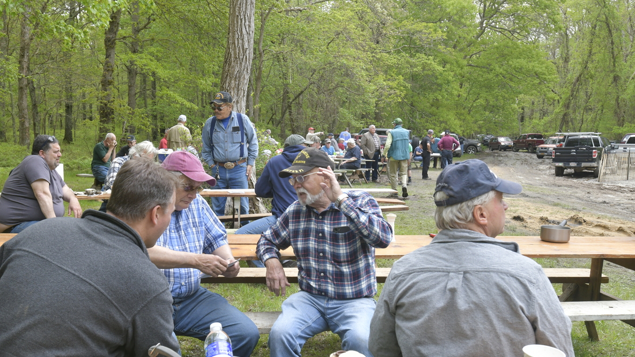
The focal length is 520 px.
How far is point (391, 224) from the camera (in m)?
3.871
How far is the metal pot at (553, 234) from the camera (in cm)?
416.0
